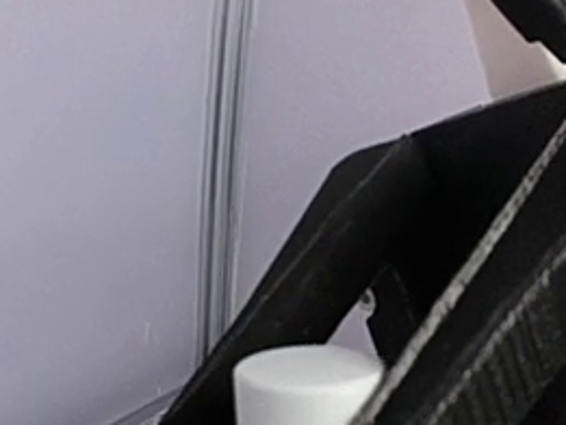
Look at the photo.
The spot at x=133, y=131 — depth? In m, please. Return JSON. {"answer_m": 0.773}
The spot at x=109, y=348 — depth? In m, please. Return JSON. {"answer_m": 0.802}
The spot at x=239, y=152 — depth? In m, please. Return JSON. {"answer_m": 0.881}
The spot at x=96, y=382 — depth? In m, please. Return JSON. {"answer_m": 0.792}
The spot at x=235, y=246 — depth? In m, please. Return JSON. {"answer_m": 0.910}
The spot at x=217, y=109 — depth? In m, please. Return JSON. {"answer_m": 0.861}
